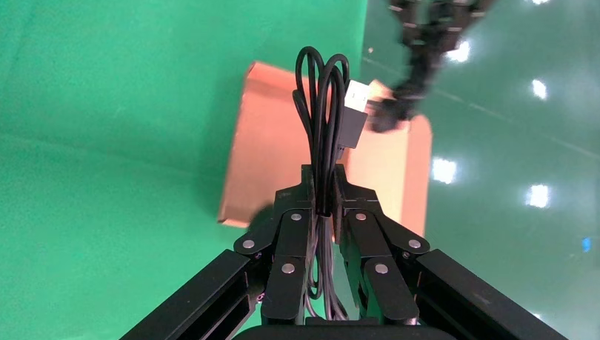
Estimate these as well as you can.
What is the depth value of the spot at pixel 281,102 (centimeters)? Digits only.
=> 54.4
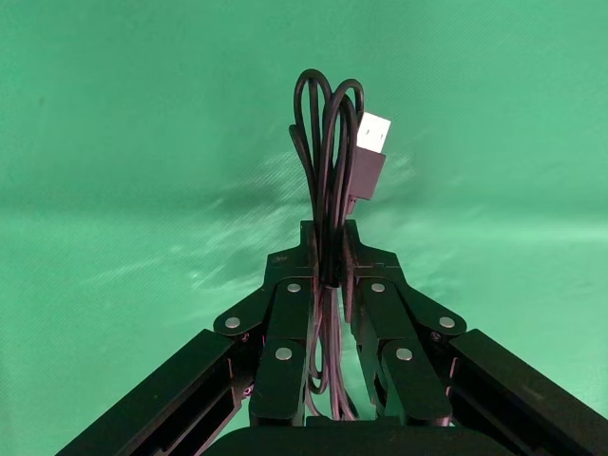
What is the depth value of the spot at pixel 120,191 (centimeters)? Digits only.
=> 19.3
